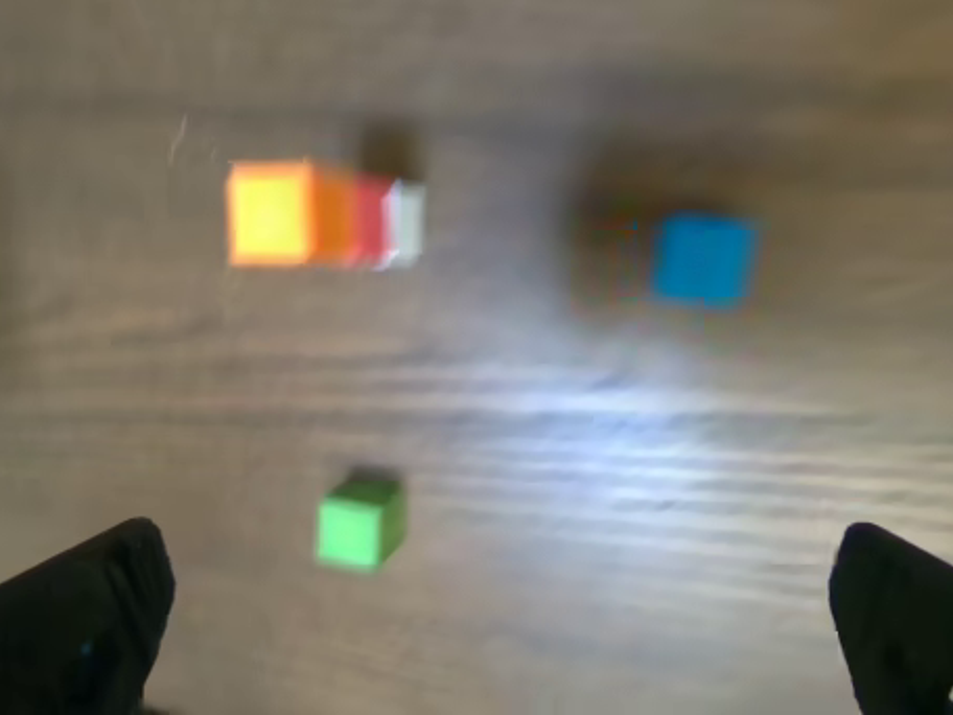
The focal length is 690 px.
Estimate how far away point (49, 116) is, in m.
0.300
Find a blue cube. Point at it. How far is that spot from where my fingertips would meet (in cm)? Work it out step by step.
Where the fingertips would meet: pixel (502, 556), depth ≈ 9.9 cm
Blue cube: pixel (701, 260), depth ≈ 21.1 cm
Forward = object depth - fingertip depth = 21.1 - 9.9 = 11.2 cm
Right of the fingertips ≈ 6.2 cm
Down from the fingertips ≈ -5.7 cm
Total distance = √(forward² + right² + down²) = √(11.2² + 6.2² + (-5.7)²) = 14.0 cm
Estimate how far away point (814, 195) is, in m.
0.224
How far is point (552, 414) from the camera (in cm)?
26.0
